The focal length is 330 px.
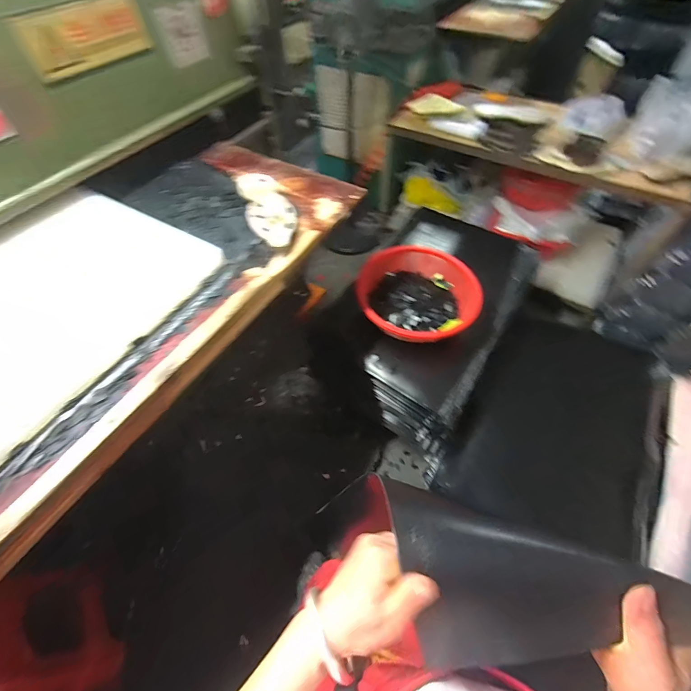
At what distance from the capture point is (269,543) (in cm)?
137.0

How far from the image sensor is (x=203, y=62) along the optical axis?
2.999 feet

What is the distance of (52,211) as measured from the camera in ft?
2.703

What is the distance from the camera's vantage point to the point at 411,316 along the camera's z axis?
110.8 cm

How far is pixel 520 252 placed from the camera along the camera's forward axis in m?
1.341

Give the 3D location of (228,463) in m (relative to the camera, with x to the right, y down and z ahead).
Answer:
(-0.502, 0.506, 1.416)

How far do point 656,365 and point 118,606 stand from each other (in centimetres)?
210.7

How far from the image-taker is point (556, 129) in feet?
3.971

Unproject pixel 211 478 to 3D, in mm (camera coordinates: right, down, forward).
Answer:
(-562, 556, 1383)

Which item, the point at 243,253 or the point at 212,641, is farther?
the point at 212,641

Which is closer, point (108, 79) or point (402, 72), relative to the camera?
point (108, 79)

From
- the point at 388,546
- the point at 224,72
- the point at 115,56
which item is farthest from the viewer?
the point at 224,72

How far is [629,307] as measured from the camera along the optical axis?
140.8 cm

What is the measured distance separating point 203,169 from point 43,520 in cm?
89.0

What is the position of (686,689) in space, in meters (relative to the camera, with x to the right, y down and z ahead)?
(0.212, 0.214, 0.208)

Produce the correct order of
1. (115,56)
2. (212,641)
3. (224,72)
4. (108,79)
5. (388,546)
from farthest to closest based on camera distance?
(212,641)
(224,72)
(108,79)
(115,56)
(388,546)

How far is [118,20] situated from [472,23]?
4.574ft

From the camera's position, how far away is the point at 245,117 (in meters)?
1.080

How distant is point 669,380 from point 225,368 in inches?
69.88

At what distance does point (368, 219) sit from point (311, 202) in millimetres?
1243

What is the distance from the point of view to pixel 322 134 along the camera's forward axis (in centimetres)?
175.1

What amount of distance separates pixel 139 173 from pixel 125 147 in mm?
72
